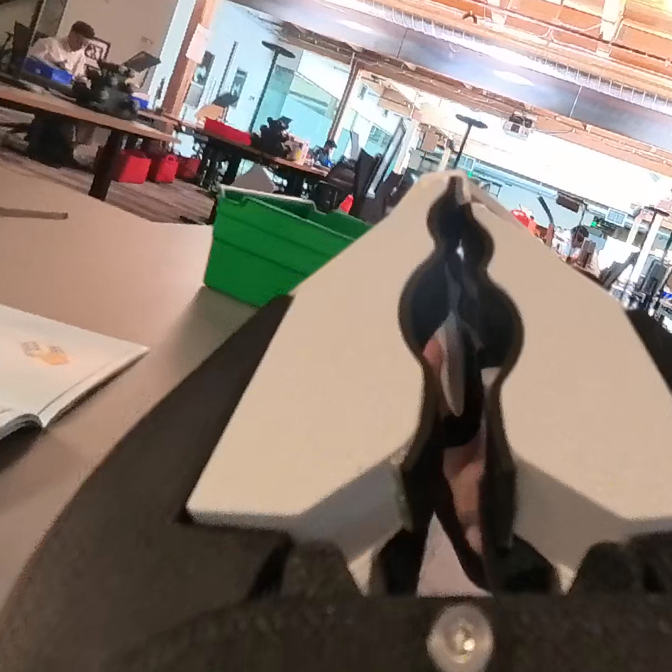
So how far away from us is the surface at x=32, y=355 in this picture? 14.6 inches
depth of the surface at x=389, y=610 2.2 inches
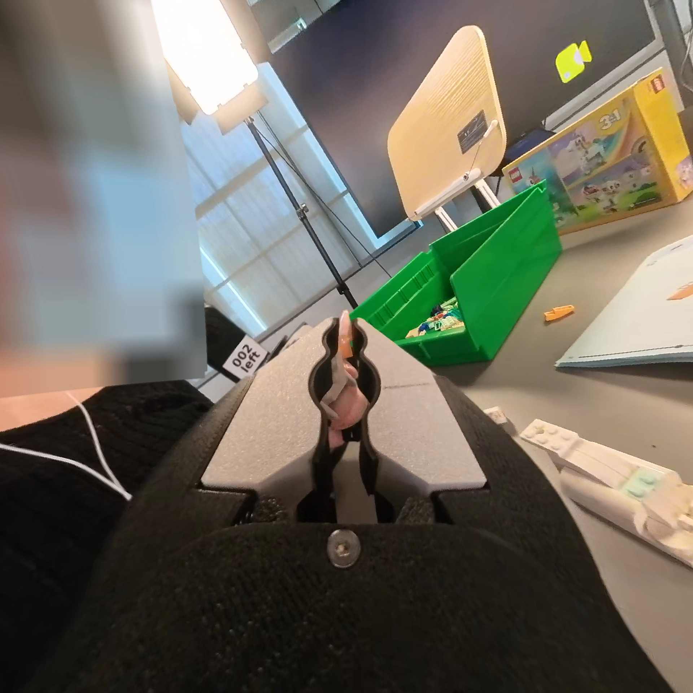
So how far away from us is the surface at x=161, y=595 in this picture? 1.8 inches
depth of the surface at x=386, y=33 53.8 inches
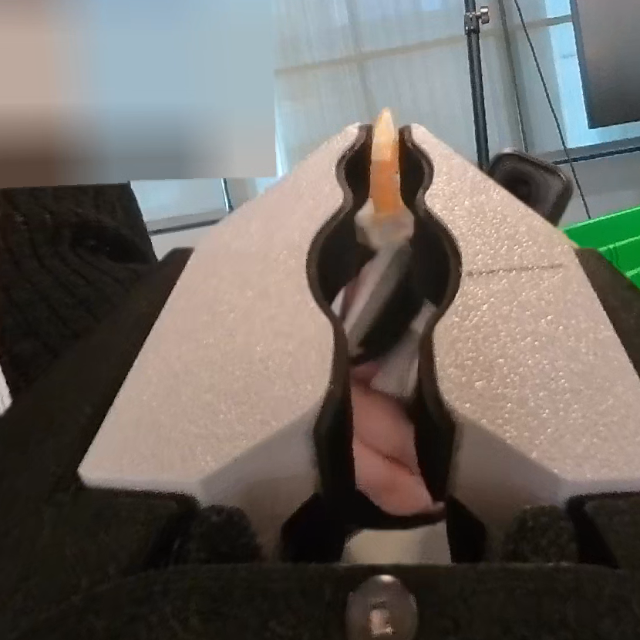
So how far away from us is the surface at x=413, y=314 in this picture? 10.0 inches
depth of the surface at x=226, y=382 3.1 inches
